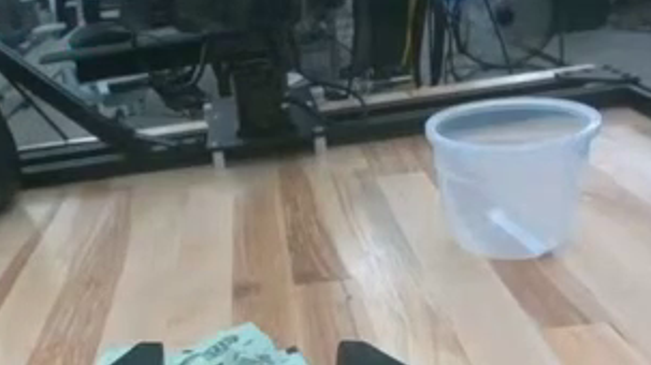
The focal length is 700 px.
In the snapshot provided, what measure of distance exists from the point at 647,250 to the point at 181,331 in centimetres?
30.2

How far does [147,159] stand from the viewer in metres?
0.743

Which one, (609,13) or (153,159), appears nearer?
(153,159)

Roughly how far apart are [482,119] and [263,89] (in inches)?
10.77

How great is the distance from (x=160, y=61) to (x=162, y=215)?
137 mm

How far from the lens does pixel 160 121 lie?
80.9 cm

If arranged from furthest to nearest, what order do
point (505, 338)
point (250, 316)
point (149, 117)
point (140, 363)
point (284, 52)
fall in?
point (149, 117) > point (284, 52) > point (250, 316) > point (505, 338) > point (140, 363)

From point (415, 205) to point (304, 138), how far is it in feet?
0.606

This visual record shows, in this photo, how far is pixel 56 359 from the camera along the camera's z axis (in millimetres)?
415

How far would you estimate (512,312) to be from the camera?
1.427ft

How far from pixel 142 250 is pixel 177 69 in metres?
0.182

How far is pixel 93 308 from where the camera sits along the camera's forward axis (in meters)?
0.476

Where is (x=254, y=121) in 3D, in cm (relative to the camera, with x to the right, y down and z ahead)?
(-7.6, -6.3, 74.6)

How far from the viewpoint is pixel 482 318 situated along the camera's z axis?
429 mm

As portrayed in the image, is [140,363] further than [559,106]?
No

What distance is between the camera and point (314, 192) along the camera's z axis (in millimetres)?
645

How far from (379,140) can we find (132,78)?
26.1 cm

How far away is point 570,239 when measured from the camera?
51.1cm

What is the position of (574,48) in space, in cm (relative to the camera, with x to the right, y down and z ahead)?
(125.1, -68.0, 403.5)

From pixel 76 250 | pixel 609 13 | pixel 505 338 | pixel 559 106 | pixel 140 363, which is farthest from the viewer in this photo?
pixel 609 13

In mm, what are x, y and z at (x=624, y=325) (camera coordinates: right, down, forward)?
(160, 79, 417)

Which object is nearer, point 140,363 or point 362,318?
point 140,363

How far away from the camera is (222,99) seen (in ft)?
2.544
